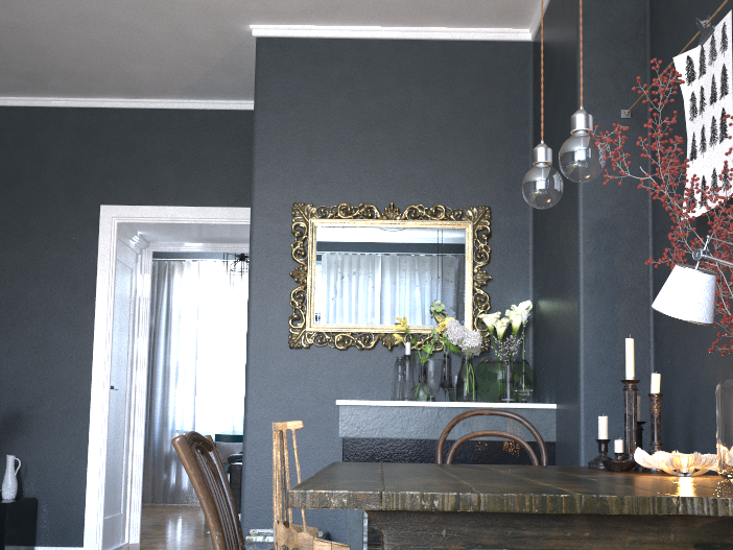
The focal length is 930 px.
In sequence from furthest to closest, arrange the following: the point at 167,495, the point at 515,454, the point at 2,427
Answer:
the point at 167,495, the point at 2,427, the point at 515,454

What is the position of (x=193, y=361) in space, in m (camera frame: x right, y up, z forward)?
(-1.97, -0.99, 10.51)

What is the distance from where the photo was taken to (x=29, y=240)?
6100 mm

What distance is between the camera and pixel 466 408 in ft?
13.6

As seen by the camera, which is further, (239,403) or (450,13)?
(239,403)

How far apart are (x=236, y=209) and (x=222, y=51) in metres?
1.07

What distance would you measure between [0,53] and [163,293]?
537cm

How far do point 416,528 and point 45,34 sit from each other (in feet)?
14.6

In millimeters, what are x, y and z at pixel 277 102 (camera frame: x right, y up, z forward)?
(-478, 921, 5046)

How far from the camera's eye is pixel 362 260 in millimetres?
4870

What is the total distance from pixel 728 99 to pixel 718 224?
0.79 meters

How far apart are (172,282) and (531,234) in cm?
659

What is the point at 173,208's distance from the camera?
6.09m

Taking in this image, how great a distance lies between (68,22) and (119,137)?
1194mm

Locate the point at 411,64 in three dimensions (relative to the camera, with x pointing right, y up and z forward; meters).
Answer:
(0.25, 1.13, 5.08)

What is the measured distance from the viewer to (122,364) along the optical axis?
655 cm

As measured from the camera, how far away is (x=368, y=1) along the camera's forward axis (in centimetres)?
479

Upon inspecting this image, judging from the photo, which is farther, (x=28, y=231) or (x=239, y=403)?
(x=239, y=403)

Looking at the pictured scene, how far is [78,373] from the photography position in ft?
19.5

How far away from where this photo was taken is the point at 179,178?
20.2ft

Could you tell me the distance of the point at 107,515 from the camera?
243 inches

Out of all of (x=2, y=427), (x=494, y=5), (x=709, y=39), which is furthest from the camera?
(x=2, y=427)

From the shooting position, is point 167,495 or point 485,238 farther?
point 167,495
